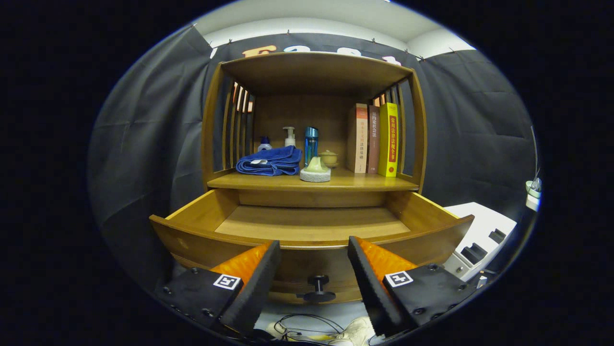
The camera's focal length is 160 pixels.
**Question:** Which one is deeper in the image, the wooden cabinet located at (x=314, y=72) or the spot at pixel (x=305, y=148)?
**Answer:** The spot at pixel (x=305, y=148), it's more distant.

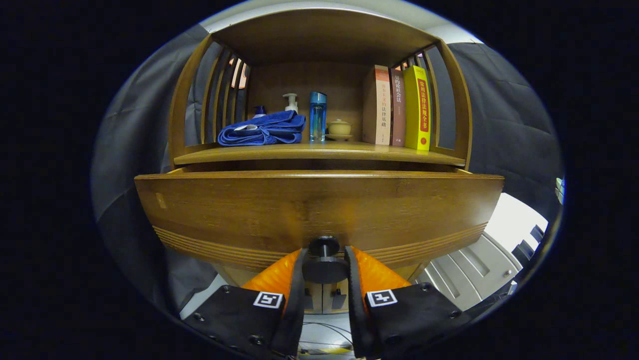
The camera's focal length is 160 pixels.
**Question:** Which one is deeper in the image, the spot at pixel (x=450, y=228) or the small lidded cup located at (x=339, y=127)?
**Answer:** The small lidded cup located at (x=339, y=127), it's more distant.

